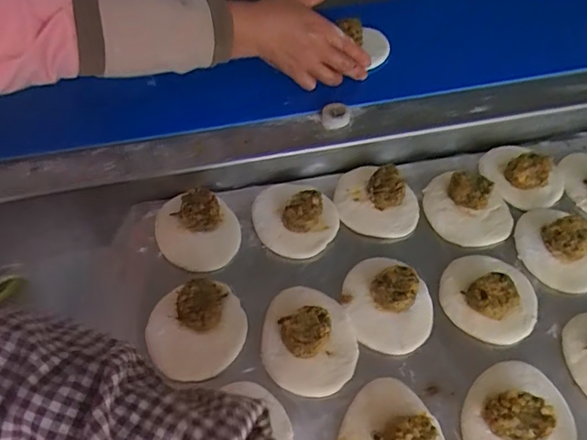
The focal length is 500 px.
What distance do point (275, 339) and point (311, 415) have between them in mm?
68

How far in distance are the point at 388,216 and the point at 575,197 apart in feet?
0.691

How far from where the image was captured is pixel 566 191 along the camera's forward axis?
1.796 feet

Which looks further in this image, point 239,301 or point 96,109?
point 96,109

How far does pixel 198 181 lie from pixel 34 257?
0.204 meters

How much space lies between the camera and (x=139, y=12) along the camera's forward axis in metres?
0.481

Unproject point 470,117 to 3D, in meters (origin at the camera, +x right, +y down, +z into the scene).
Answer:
(0.209, -0.122, 0.587)

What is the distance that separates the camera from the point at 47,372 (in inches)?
9.03

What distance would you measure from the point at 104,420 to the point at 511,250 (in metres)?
0.421

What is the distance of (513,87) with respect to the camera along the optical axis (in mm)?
605

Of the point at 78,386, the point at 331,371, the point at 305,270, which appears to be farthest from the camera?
the point at 305,270

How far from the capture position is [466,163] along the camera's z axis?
582 mm

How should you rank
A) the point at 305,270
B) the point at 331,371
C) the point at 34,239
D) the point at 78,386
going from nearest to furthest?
the point at 78,386 < the point at 331,371 < the point at 305,270 < the point at 34,239

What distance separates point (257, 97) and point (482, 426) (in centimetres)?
43.3

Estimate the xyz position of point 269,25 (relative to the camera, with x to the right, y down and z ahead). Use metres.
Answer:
(-0.028, -0.227, 0.578)

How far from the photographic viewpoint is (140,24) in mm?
498

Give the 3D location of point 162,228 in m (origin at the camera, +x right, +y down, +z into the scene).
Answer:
(-0.131, 0.008, 0.496)

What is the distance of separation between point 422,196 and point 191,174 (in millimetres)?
247

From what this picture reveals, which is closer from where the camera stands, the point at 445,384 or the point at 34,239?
the point at 445,384

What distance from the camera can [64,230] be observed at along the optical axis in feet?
1.734

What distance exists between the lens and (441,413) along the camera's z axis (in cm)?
40.0

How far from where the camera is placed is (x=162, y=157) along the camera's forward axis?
52.5cm

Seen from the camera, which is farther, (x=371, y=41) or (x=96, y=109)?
(x=371, y=41)
